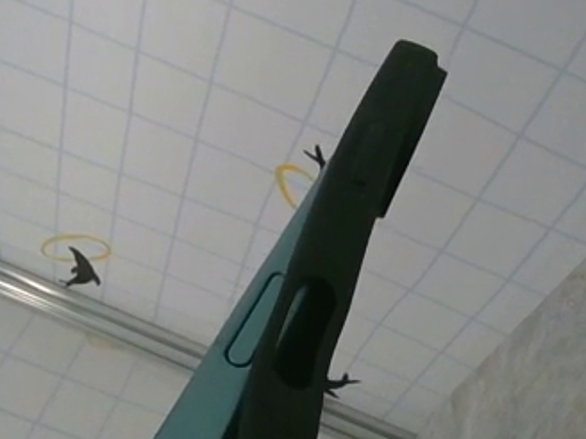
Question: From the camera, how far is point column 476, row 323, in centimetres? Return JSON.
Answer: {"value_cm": 75.0}

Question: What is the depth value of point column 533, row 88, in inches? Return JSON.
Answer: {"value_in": 21.9}

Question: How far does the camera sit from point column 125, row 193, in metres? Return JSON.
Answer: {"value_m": 0.767}

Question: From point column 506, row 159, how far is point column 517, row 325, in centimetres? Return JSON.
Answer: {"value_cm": 19.6}

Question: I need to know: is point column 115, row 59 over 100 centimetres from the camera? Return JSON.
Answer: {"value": false}

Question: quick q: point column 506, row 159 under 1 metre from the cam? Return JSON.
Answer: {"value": true}

